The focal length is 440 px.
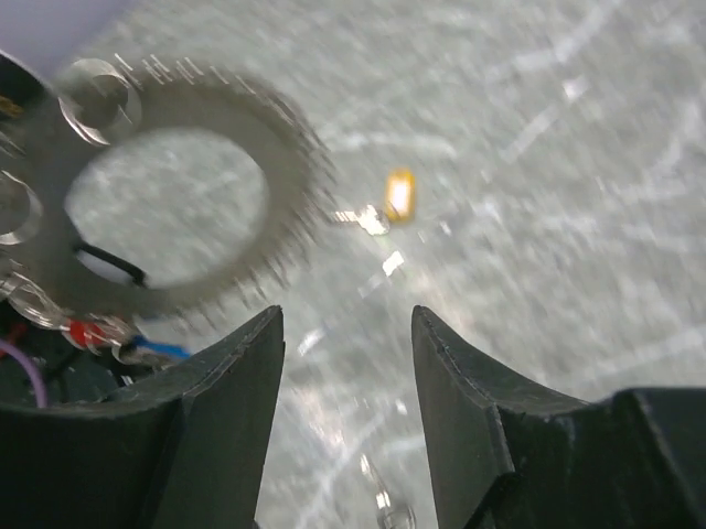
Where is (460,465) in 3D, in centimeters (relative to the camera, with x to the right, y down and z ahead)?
(1.8, 3.7, 7.8)

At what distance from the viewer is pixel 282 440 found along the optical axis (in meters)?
0.326

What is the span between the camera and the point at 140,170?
17.80 inches

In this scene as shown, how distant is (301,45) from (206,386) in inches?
17.71

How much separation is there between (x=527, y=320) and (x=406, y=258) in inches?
4.02

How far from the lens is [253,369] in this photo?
10.9 centimetres

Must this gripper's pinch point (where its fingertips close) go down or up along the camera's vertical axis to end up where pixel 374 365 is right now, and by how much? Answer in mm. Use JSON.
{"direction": "down", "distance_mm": 59}

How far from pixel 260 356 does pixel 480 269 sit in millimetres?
246

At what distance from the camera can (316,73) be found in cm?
43.6

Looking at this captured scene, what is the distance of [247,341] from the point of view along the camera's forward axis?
0.109 m

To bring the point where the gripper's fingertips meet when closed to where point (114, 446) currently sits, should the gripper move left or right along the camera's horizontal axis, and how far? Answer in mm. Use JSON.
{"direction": "left", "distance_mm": 24}

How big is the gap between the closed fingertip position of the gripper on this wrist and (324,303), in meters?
0.206

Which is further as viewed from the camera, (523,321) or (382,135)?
(382,135)

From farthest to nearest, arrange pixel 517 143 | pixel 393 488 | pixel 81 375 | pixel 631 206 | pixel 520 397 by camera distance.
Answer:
pixel 81 375, pixel 517 143, pixel 631 206, pixel 393 488, pixel 520 397

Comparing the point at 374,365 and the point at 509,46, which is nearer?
the point at 374,365

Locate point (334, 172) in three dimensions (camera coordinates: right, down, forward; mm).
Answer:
(-24, -81, 392)

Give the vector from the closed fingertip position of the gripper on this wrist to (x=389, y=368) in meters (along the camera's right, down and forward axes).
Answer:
(0.027, 0.061, 0.175)

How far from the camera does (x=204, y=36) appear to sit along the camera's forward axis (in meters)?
0.496

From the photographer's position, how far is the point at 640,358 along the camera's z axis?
0.939 feet

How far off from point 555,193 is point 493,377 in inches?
11.45

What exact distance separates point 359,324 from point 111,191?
1.016 feet

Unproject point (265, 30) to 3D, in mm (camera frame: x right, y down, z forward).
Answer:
(-106, -256, 475)

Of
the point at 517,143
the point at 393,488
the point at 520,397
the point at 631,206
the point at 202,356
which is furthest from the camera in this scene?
the point at 517,143

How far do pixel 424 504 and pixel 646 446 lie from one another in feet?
0.979

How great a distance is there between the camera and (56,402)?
38.1 cm

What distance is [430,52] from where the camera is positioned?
16.12 inches

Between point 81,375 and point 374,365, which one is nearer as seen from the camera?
point 374,365
